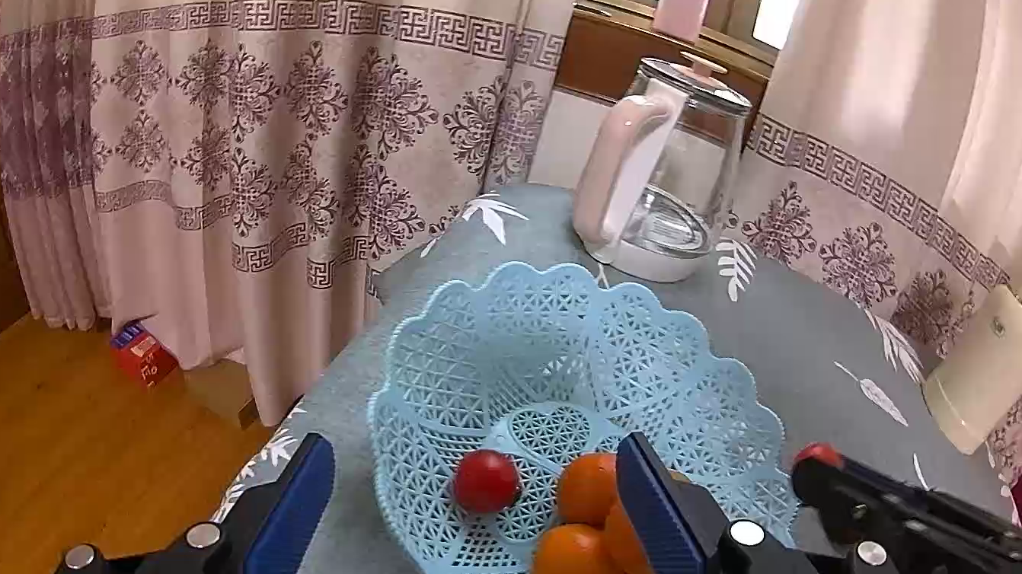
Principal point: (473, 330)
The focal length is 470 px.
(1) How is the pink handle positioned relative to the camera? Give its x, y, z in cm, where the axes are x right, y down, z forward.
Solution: (10.9, -11.7, 32.7)
